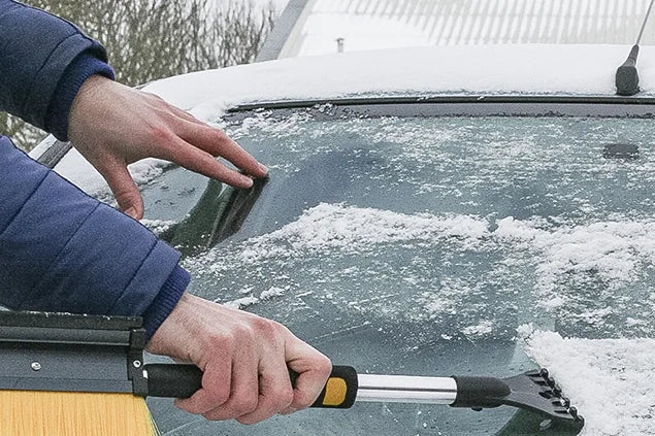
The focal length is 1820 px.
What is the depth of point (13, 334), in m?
1.459
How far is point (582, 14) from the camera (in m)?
2.549
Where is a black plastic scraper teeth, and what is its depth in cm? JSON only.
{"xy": [543, 400], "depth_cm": 172.7}
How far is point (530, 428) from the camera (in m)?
1.715
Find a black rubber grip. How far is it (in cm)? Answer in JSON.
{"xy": [192, 382], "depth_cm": 153.0}
